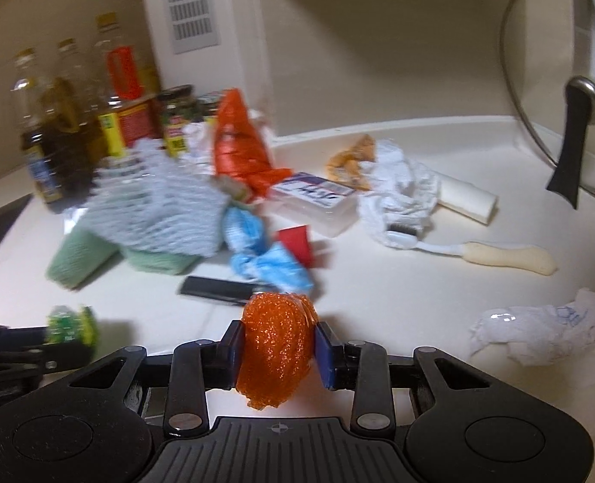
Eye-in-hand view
Q: Depth to the point at column 395, row 229, please. I need it in inches. Leave out the unit.
A: 11.0
Q: Report the depth difference of the point at column 428, row 245 with respect to the point at column 451, row 344. I need it in inches. Leave out the unit.
A: 2.8
Q: How far is the point at column 79, row 227 from where the picture was taken? I need it in inches. Leave out the unit.
A: 10.2
Q: Estimate depth: the point at column 212, row 271. I need it in inches. Leave out the unit.
A: 11.1
